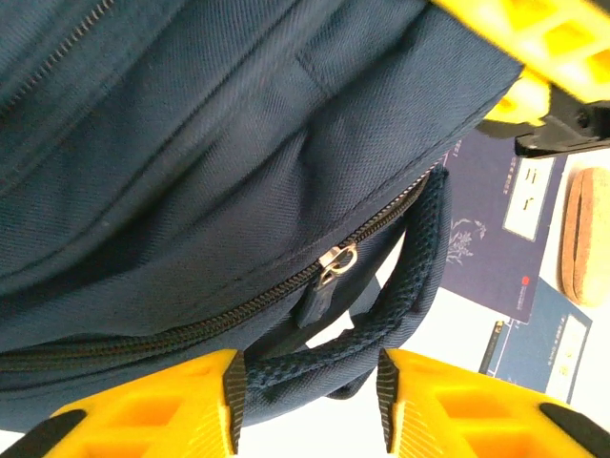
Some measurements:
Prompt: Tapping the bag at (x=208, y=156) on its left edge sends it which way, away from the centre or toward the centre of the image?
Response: Toward the centre.

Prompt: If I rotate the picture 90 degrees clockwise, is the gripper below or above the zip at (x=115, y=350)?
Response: Below.

